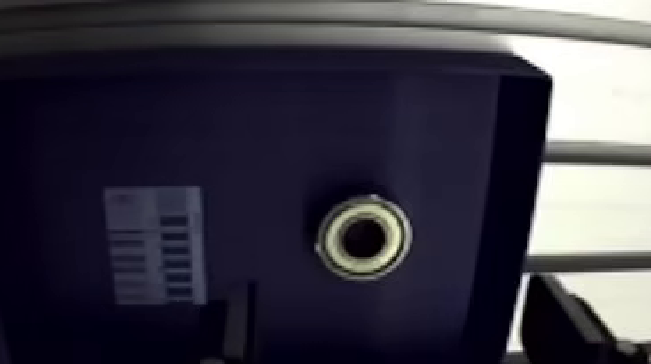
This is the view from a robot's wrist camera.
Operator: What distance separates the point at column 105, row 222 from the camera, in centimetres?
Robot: around 24.3 centimetres
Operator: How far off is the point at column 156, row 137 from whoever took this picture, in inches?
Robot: around 9.2 inches
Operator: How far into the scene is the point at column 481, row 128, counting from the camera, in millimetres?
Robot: around 244 millimetres
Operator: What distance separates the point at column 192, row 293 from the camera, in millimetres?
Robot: around 258 millimetres
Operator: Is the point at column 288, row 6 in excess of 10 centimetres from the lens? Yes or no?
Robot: yes
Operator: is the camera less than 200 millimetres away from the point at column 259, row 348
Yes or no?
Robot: no
